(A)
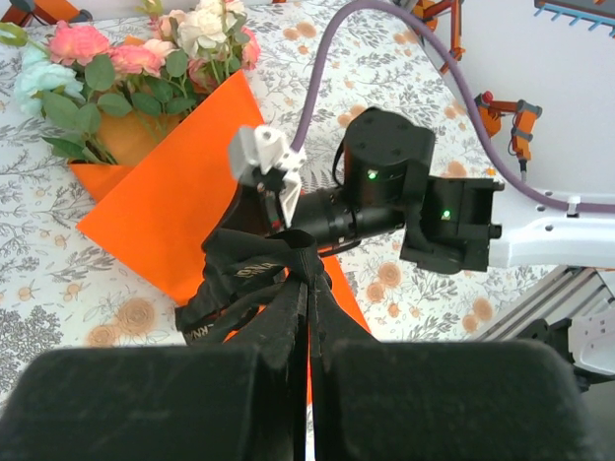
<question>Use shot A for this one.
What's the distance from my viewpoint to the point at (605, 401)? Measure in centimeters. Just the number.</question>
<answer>67.6</answer>
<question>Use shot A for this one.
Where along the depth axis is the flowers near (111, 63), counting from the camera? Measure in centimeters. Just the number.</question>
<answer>48.3</answer>
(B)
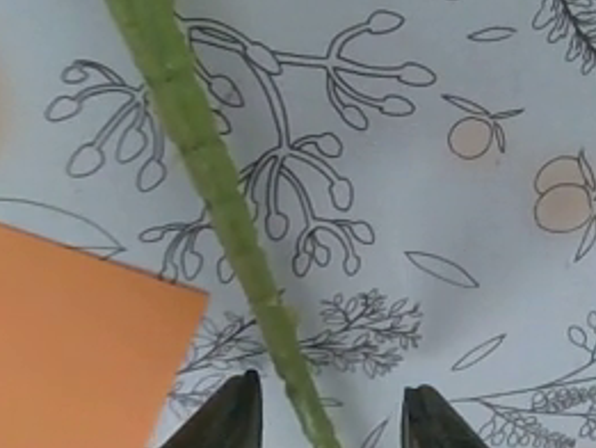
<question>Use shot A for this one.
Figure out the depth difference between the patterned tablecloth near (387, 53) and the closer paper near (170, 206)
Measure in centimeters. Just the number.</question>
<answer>33.0</answer>
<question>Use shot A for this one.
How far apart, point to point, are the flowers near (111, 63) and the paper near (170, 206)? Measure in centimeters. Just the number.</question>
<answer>19.8</answer>
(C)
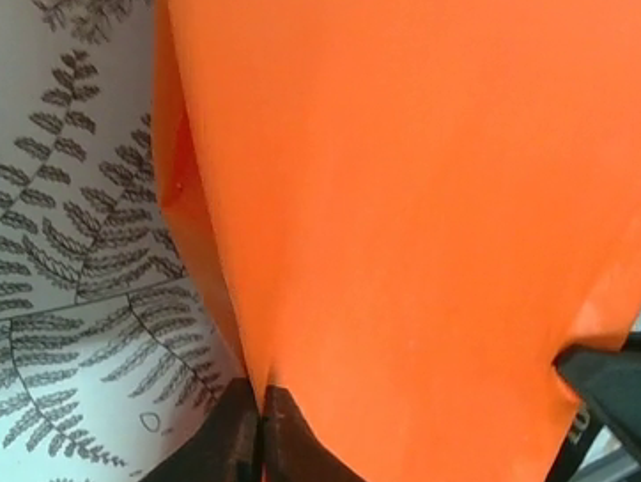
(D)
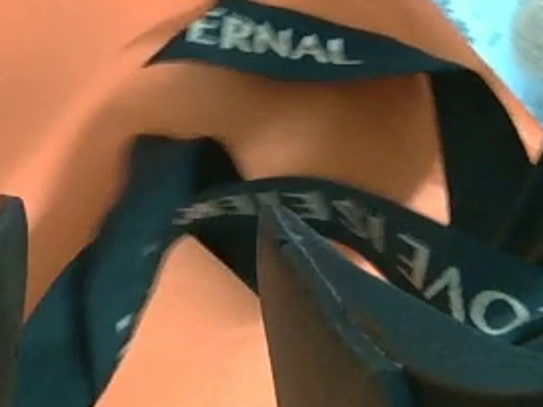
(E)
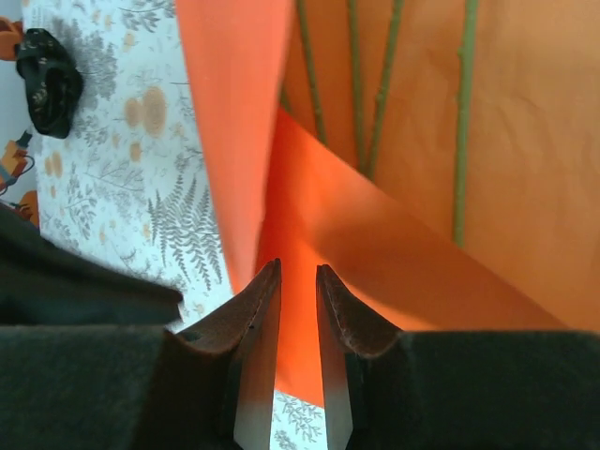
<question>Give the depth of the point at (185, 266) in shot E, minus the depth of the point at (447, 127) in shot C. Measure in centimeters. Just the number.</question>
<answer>17.2</answer>
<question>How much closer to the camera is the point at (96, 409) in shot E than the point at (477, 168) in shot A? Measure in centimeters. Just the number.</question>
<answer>74.1</answer>
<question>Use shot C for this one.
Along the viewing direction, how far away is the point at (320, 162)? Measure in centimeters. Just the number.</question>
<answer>15.1</answer>
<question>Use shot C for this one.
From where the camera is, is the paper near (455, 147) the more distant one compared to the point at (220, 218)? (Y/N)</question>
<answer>Y</answer>
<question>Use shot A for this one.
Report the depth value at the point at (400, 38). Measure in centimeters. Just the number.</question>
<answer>83.9</answer>
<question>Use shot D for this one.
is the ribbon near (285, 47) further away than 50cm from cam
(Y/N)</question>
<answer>N</answer>
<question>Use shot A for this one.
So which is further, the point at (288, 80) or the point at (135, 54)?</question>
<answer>point at (288, 80)</answer>
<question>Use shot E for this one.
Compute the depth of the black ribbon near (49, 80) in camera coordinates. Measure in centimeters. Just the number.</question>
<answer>42.4</answer>
